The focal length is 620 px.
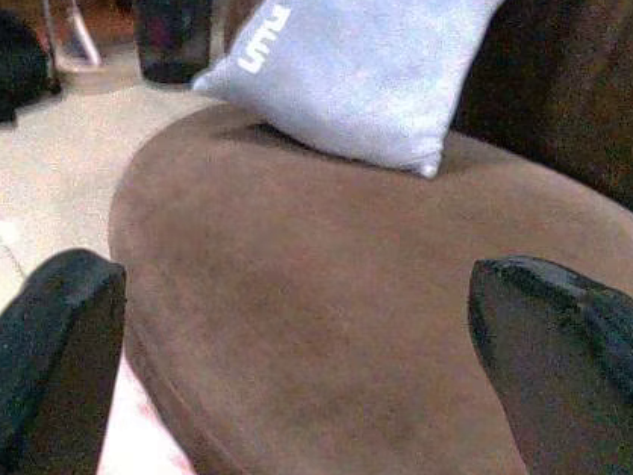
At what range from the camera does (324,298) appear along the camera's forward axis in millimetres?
474

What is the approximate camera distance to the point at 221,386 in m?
0.435

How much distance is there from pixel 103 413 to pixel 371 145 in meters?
0.554

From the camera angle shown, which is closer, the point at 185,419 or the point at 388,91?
the point at 185,419

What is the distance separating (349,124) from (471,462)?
342 millimetres

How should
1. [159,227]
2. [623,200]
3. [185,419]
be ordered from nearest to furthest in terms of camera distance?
[185,419] < [159,227] < [623,200]

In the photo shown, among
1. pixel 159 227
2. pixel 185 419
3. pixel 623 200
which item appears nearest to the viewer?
pixel 185 419

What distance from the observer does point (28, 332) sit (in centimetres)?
6.8

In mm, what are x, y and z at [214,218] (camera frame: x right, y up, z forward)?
(-93, 17, 550)

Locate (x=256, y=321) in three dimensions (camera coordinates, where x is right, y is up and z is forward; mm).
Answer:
(-45, -63, 462)

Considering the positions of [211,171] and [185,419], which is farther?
[211,171]

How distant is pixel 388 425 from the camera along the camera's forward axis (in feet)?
1.315

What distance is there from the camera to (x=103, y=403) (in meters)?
0.088

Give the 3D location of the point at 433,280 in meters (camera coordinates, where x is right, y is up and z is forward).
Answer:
(0.093, -0.035, 0.502)

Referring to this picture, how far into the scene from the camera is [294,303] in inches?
18.56

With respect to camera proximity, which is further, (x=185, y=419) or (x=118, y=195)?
(x=118, y=195)

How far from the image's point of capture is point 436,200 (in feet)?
1.986

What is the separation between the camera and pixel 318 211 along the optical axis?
0.558m

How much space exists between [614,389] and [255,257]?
0.445 metres

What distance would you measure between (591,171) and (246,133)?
0.384 m

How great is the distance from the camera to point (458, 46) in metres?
0.624

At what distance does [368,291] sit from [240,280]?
10.2 centimetres
